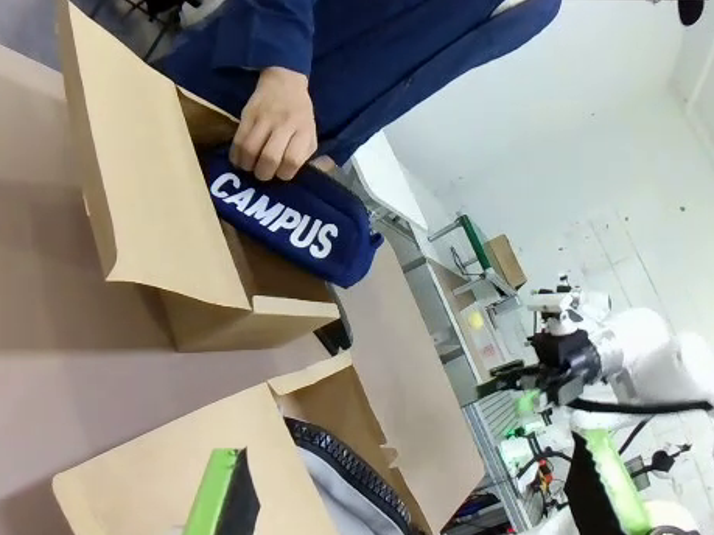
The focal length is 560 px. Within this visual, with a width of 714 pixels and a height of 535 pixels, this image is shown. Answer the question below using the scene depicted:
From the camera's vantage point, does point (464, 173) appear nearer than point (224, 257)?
No

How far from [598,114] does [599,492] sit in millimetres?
3624

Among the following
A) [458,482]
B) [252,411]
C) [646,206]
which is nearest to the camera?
[252,411]

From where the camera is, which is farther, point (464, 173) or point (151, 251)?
point (464, 173)

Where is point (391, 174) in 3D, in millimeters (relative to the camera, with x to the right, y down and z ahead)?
(110, -303, 1827)

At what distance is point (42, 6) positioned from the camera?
1.59 m

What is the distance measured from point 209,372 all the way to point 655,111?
357.9cm

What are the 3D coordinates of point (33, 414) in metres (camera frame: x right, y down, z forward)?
(-0.207, 0.089, 0.309)

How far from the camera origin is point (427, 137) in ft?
10.01

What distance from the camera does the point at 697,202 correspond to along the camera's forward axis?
300.8 centimetres

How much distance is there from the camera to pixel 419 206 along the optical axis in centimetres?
214.0

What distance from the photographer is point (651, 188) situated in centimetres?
312.8

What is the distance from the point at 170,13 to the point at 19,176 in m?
2.21

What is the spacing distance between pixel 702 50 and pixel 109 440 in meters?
3.65

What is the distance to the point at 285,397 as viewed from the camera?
23.19 inches

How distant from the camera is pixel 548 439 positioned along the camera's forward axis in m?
2.26

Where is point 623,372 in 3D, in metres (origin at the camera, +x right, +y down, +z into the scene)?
(0.404, 0.156, 0.781)

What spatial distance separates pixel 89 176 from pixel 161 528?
7.81 inches

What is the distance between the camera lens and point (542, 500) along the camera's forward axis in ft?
7.69

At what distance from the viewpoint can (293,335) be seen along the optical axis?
585 mm

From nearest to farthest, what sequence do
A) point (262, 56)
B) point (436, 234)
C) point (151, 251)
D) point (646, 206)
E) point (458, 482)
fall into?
point (151, 251)
point (262, 56)
point (458, 482)
point (436, 234)
point (646, 206)

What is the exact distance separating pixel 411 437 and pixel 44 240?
25.48 inches

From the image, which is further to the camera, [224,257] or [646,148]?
[646,148]
